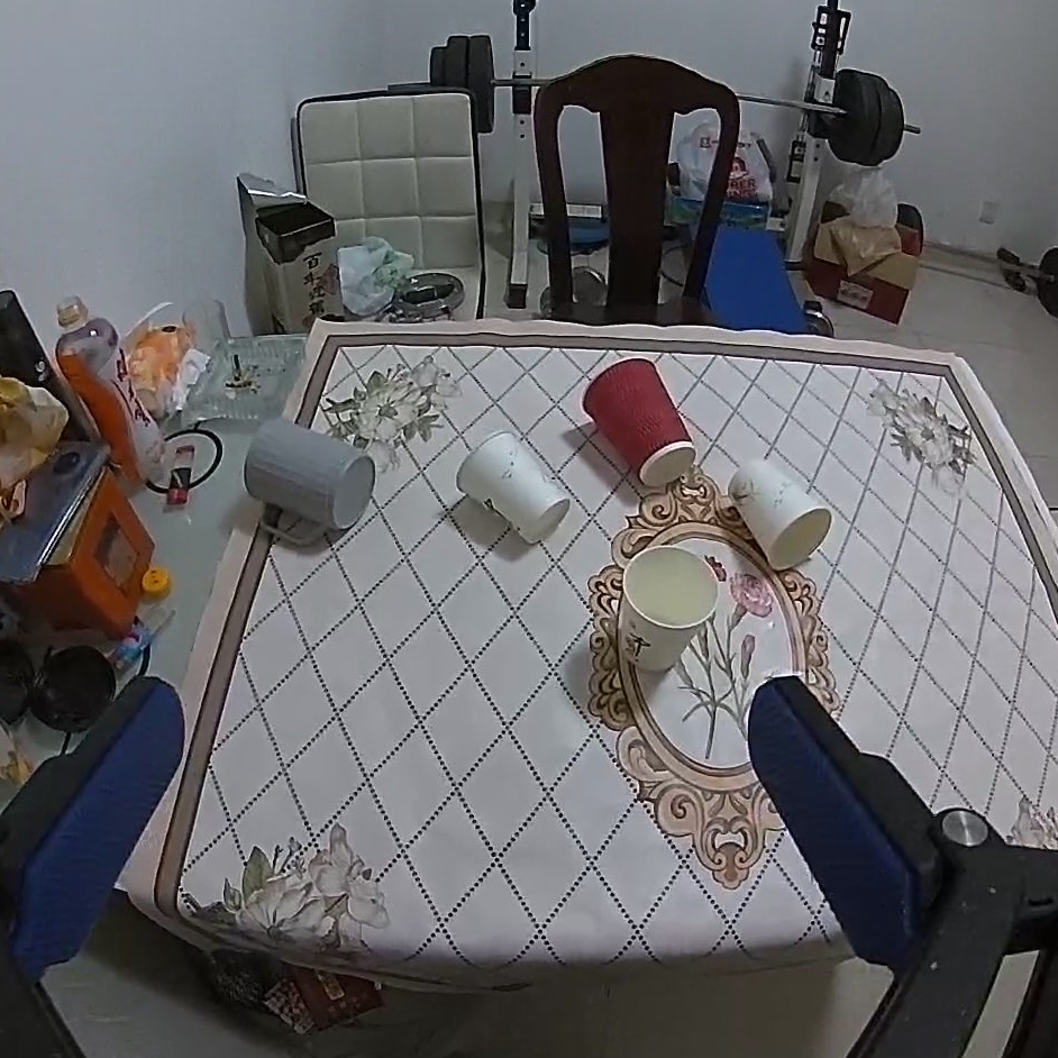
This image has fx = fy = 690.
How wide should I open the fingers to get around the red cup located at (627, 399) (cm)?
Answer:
7 cm
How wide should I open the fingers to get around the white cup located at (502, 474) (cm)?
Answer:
6 cm
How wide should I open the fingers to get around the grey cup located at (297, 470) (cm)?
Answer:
8 cm
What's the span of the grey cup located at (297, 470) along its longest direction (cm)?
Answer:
12 cm
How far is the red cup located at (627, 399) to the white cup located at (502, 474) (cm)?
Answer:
15 cm
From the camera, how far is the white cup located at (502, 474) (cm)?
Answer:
61 cm
